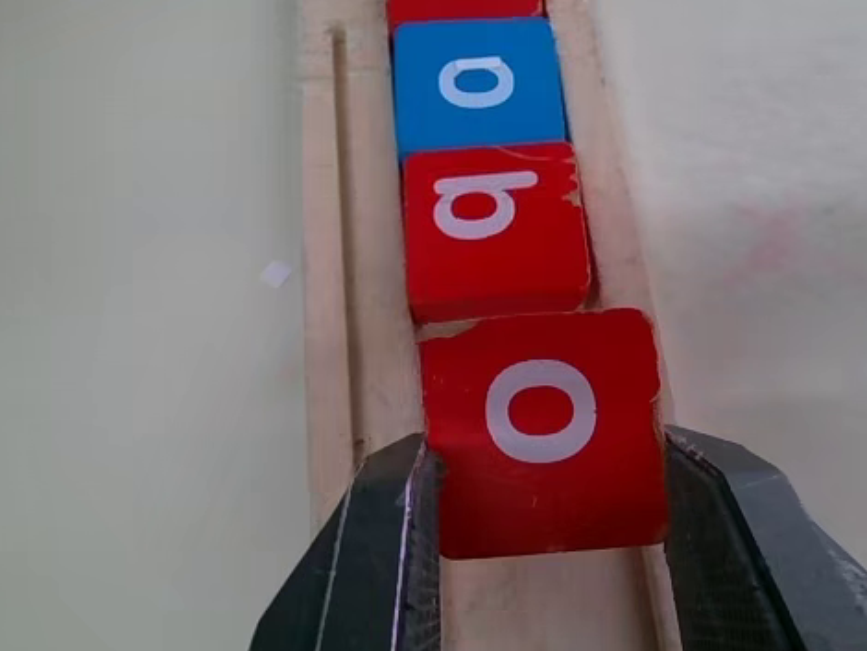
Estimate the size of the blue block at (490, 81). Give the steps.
True size ≈ 3.0 cm
Edge pixels: (395, 92), (557, 74)
Size in pixels = √((557 − 395)² + (92 − 74)²) = 163 px
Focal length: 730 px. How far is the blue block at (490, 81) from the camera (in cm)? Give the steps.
Distance = focal length × true size / size in pixels = 730 × 3.0 / 163 = 13.4 cm
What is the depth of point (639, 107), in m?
0.138
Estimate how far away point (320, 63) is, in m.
0.141
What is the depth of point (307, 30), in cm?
14.4
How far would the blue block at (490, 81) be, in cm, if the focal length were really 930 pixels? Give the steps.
Distance = focal length × true size / size in pixels = 930 × 3.0 / 163 = 17.1 cm
